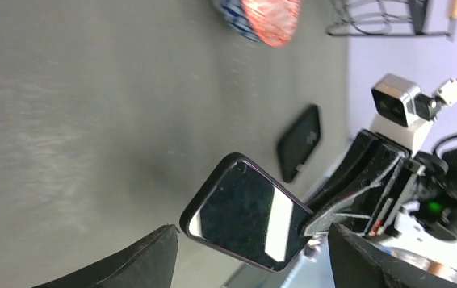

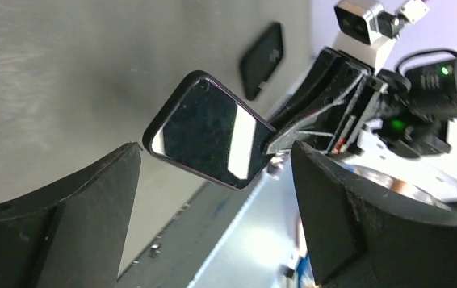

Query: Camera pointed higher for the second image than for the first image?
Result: no
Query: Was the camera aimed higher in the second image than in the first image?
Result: no
